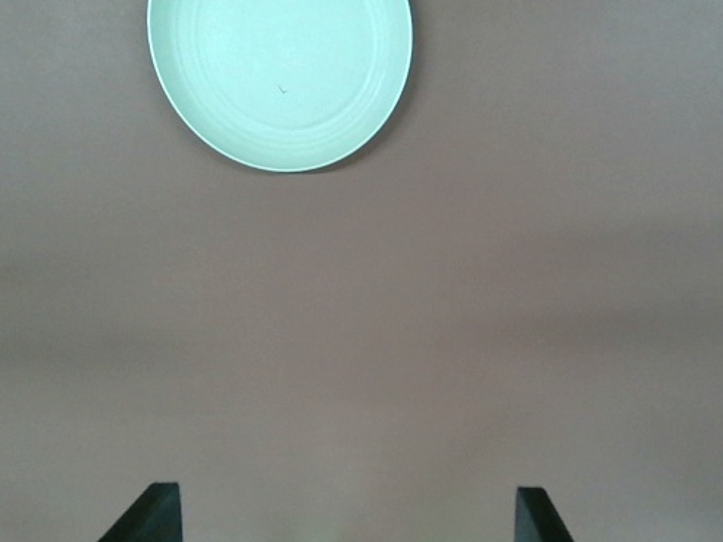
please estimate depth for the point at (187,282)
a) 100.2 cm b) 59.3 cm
b)
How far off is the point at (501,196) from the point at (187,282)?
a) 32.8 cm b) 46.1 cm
a)
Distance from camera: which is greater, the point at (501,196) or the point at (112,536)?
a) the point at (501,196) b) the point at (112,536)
a)
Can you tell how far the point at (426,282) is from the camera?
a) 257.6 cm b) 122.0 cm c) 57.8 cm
c)
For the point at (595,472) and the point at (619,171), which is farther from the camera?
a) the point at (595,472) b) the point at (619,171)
a)
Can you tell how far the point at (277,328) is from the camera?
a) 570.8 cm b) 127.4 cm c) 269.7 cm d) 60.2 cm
d)
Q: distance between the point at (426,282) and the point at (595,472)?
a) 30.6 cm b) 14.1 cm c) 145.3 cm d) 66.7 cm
a)
